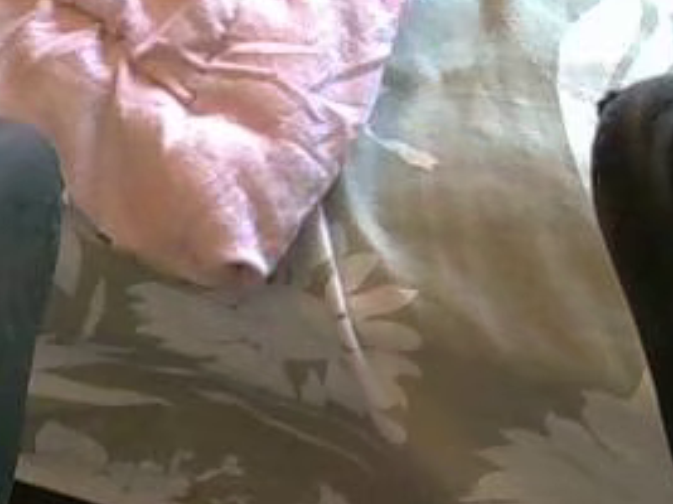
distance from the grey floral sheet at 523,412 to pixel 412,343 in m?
Approximately 0.04 metres.

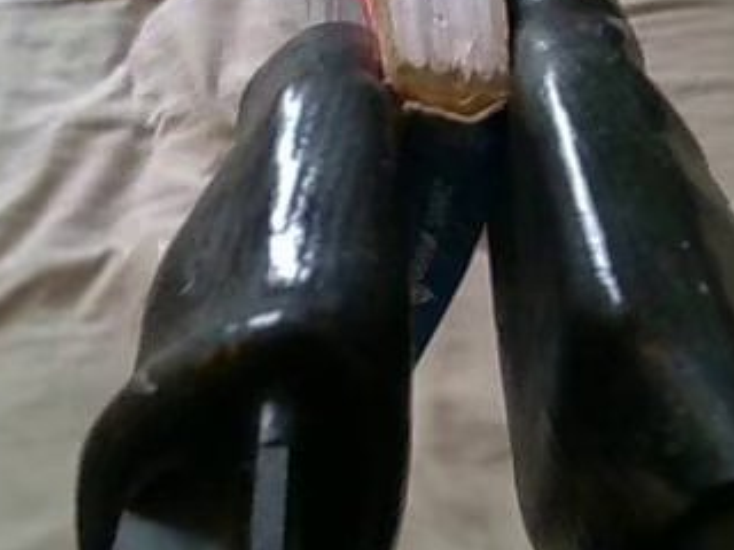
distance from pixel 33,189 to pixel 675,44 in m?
Approximately 0.40 metres.

